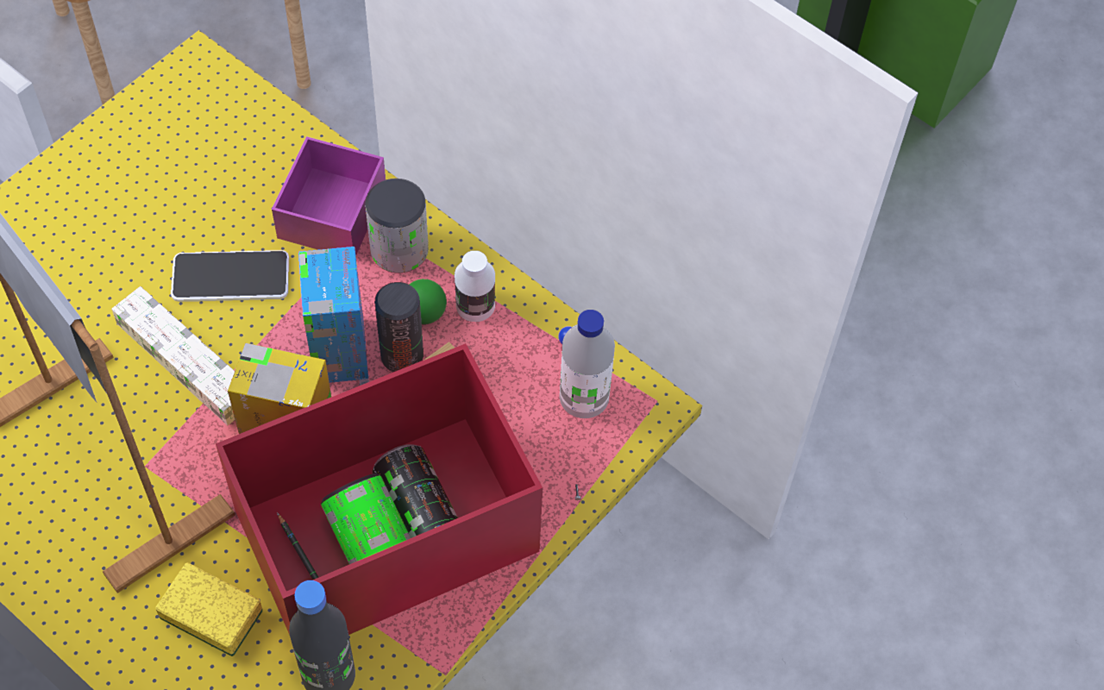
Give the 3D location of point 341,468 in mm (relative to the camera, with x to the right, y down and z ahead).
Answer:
(-250, 147, 2102)

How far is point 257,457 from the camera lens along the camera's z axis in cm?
198.7

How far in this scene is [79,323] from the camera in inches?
65.85

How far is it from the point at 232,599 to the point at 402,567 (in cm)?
21.5

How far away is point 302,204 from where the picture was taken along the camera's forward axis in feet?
7.540

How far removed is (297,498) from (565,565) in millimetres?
1032

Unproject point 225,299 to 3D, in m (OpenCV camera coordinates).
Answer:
(-0.409, -0.057, 2.222)

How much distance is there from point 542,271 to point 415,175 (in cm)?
29.3

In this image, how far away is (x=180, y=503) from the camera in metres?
2.082

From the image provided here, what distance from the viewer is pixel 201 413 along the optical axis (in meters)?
2.142

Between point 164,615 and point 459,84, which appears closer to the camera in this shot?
point 164,615

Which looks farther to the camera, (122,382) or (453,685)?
(453,685)

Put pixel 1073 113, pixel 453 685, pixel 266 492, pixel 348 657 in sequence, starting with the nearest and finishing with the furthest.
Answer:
pixel 348 657
pixel 266 492
pixel 453 685
pixel 1073 113

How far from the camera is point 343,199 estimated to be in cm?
230.4

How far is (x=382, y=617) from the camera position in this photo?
200.8 cm

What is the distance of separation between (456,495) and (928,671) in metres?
1.203

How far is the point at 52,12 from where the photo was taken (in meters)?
3.639
